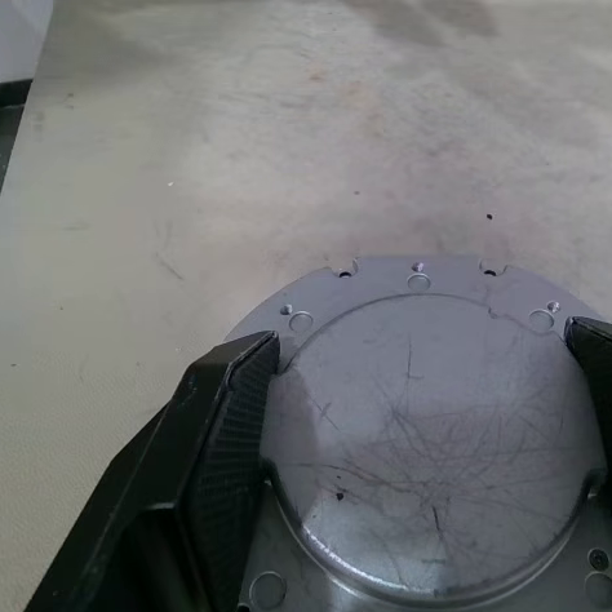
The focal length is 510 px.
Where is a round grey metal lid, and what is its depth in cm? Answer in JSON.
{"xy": [433, 444], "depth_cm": 8.8}
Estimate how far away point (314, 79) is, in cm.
21.1
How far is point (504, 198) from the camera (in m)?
0.17
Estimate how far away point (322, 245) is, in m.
0.16
